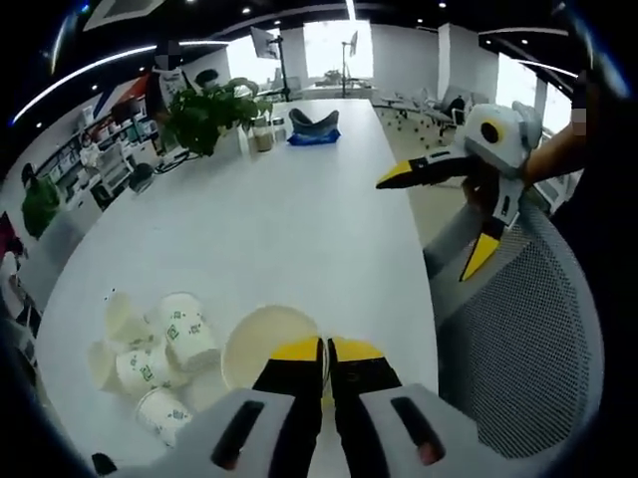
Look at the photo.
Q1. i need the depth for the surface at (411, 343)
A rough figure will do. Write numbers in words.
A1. two hundred fifteen millimetres

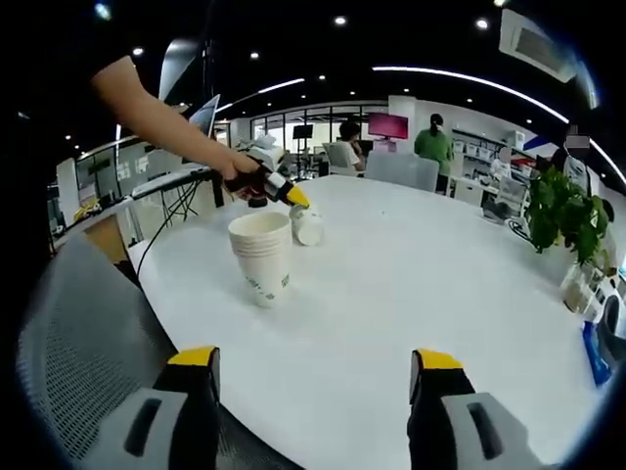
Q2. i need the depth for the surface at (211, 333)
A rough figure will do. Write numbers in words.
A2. two hundred nineteen millimetres

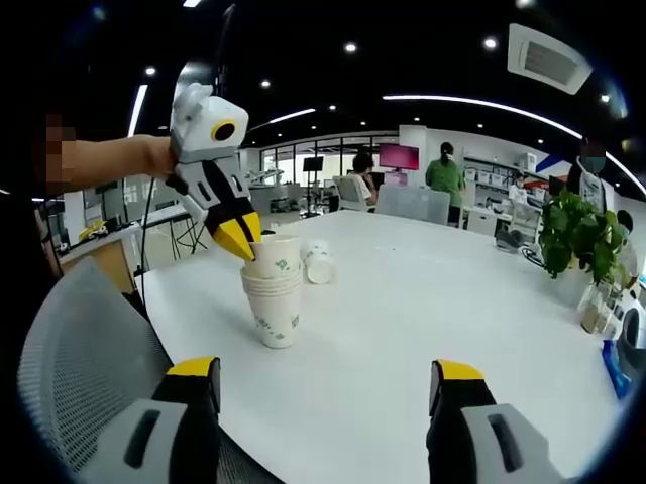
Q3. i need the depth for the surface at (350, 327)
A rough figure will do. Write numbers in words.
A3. three hundred four millimetres

